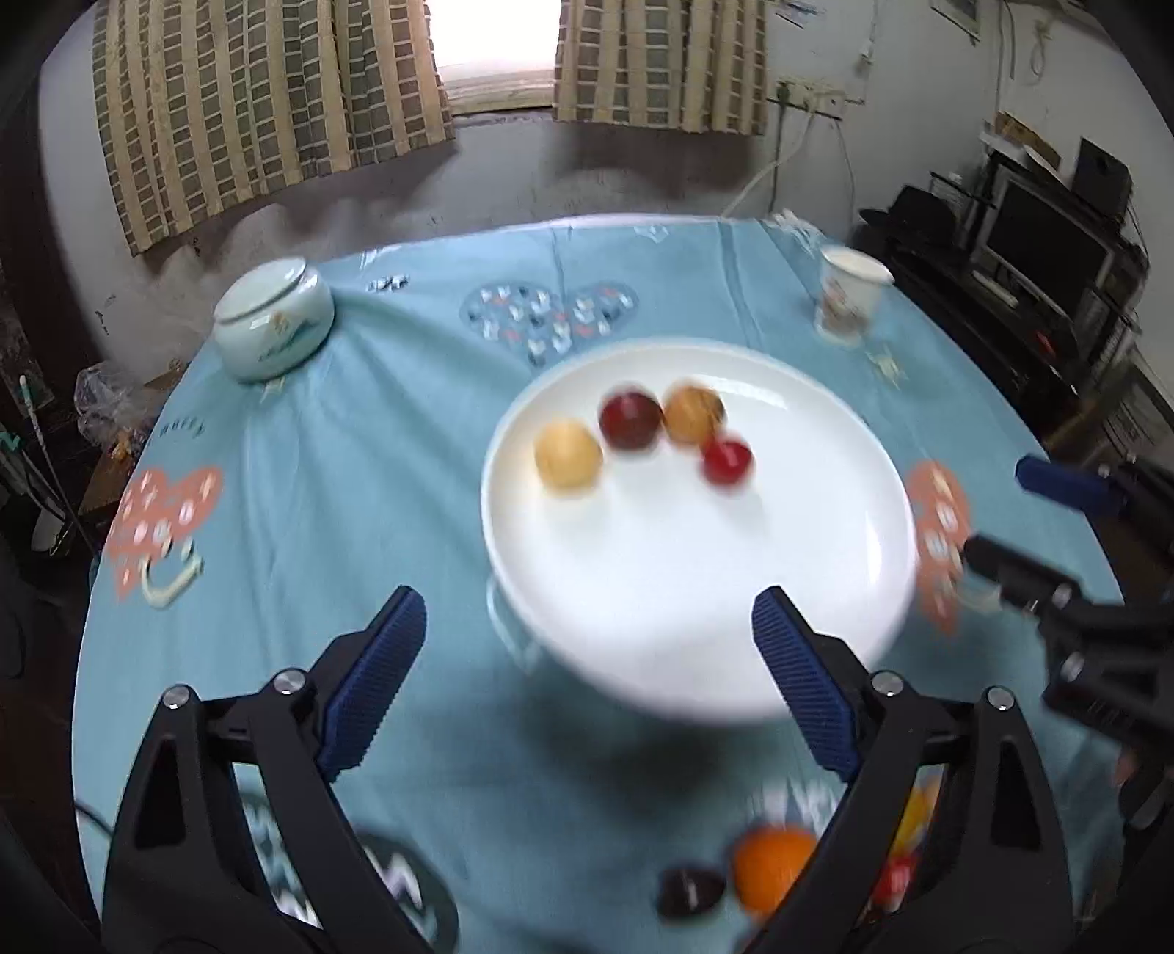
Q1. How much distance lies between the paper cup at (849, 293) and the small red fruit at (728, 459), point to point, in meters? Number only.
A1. 0.233

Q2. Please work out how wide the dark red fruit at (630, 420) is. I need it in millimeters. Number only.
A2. 39

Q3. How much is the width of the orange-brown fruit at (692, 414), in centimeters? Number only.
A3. 3.9

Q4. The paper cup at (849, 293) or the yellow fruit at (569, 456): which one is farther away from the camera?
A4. paper cup

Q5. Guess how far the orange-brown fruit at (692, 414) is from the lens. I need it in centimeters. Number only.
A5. 27.1

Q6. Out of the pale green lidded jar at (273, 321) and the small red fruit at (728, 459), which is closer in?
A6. small red fruit

